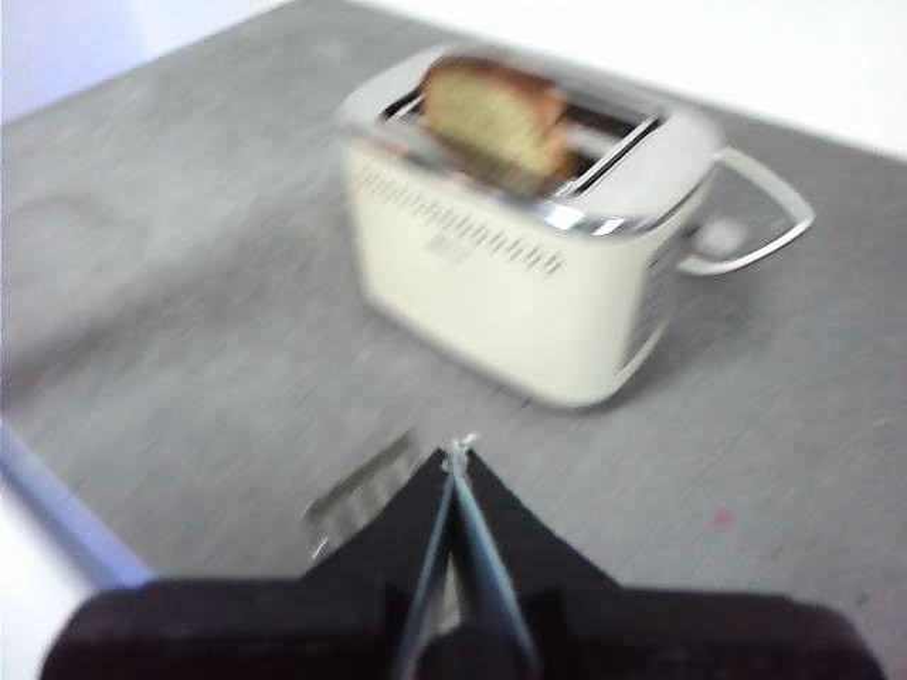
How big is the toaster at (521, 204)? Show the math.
Physical size ≈ 25.8 cm
Edge pixels: (344, 107), (672, 287)
Size in the image = √((672 − 344)² + (287 − 107)²) = 374 px
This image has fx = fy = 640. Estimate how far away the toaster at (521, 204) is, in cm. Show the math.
Depth = focal length × physical size / size in the image = 640 × 25.8 / 374 = 44.1 cm
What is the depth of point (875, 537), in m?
0.418
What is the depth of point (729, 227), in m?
0.422
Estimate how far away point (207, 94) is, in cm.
84.1
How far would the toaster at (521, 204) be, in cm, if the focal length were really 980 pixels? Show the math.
Depth = focal length × physical size / size in the image = 980 × 25.8 / 374 = 67.6 cm
